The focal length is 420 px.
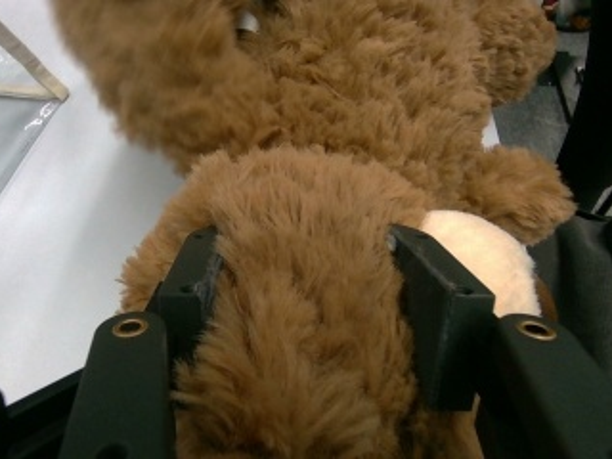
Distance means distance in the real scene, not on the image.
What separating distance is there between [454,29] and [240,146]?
0.319 ft

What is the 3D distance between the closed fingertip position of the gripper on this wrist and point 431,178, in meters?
0.06

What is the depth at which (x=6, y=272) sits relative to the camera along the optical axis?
0.21 metres

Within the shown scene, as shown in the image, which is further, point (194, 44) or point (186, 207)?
point (194, 44)

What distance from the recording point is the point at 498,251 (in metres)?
0.10

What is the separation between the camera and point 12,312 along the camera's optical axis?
7.71 inches

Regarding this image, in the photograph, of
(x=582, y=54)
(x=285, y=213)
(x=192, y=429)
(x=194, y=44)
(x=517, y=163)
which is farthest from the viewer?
(x=582, y=54)

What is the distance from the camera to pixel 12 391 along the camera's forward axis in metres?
0.18

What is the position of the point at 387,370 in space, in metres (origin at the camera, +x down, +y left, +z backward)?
(0.027, -0.015, -0.080)

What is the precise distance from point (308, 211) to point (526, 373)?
0.168ft

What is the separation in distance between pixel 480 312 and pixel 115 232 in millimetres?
201

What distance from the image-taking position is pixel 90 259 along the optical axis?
0.21m

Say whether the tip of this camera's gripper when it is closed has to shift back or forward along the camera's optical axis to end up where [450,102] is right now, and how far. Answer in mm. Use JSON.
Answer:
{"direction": "forward", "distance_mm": 43}

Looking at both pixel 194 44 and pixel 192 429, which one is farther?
pixel 194 44

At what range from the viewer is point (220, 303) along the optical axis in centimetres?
8.1

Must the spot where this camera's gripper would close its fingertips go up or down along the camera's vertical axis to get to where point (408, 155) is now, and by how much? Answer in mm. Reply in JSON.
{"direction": "up", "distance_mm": 32}

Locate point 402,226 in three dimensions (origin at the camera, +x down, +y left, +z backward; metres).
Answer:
(-0.001, -0.022, -0.099)

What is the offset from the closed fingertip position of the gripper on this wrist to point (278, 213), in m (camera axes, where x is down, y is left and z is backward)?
(-0.011, 0.006, 0.021)

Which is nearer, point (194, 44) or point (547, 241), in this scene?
point (194, 44)

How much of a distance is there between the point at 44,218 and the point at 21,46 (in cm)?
10.8

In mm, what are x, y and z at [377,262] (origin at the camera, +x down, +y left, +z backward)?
(7, -15, -91)

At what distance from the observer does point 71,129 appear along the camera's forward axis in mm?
261

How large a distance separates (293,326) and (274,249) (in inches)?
0.66

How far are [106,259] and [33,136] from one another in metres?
0.12

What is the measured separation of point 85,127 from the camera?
262 mm

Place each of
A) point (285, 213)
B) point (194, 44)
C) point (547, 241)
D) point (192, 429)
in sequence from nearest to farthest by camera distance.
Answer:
point (192, 429) → point (285, 213) → point (194, 44) → point (547, 241)

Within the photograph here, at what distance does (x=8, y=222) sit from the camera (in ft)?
0.73
